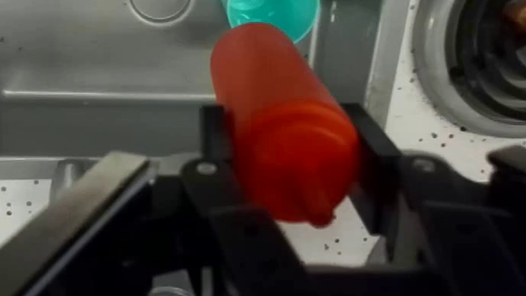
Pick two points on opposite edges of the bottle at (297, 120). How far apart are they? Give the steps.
Physical span ≈ 3.0 cm
Edge pixels: (231, 139), (344, 108)
Apparent span = √((344 − 231)² + (139 − 108)²) = 117 px
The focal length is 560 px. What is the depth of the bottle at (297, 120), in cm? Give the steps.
Distance = focal length × physical span / apparent span = 560 × 3.0 / 117 = 14.4 cm
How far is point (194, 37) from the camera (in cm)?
35.4
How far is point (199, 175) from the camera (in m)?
0.125
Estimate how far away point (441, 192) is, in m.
0.112
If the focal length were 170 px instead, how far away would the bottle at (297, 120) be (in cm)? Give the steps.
Distance = focal length × physical span / apparent span = 170 × 3.0 / 117 = 4.4 cm
